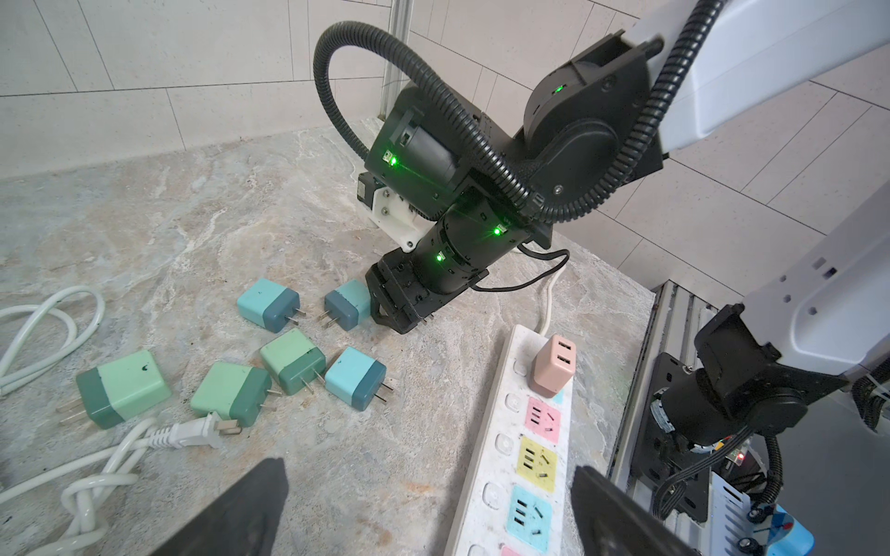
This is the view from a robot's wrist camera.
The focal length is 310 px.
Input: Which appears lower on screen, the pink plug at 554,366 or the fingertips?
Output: The fingertips are lower in the camera image.
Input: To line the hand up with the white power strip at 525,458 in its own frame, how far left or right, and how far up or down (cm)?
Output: You'd move 8.7 centimeters right and 15.5 centimeters down.
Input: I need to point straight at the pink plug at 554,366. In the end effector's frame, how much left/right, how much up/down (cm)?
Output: Shift 12.0 centimeters right and 10.0 centimeters down.
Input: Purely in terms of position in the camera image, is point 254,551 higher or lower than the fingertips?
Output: Point 254,551 is lower in the camera image.
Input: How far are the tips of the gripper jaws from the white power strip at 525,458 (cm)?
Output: Distance is 21.6 centimeters.
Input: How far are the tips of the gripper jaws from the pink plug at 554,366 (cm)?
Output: Distance is 23.2 centimeters.
